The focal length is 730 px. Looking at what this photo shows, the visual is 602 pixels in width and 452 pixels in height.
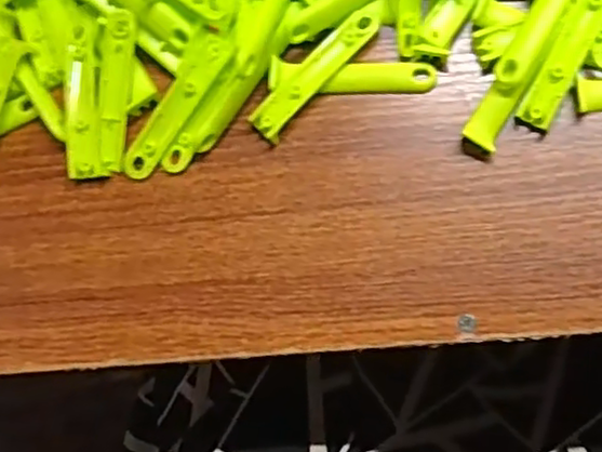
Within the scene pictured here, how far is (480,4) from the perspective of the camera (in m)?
0.32

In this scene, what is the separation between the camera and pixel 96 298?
345mm

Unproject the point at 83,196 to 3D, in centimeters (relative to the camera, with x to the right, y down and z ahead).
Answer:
(-10.3, -1.5, 35.5)

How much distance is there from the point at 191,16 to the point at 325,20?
0.06m

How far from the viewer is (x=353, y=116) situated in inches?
13.21

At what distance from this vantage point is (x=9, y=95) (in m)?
0.36

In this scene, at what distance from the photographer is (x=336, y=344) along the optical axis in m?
0.32

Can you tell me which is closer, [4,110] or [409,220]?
[409,220]

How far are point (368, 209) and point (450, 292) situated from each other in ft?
0.17

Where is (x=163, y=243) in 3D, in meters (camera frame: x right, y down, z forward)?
(-0.063, 0.008, 0.344)

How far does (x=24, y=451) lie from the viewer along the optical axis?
27.43 inches

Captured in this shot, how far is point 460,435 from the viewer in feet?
1.52

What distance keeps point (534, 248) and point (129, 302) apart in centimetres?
18.4

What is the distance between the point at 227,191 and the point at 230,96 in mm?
44

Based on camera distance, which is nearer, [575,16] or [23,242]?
[575,16]

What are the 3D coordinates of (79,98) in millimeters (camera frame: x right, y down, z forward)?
(-104, -60, 347)

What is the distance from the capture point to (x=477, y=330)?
1.021ft

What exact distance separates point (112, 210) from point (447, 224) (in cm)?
15.7

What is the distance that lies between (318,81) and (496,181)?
0.09 m

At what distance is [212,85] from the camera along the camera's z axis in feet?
1.11
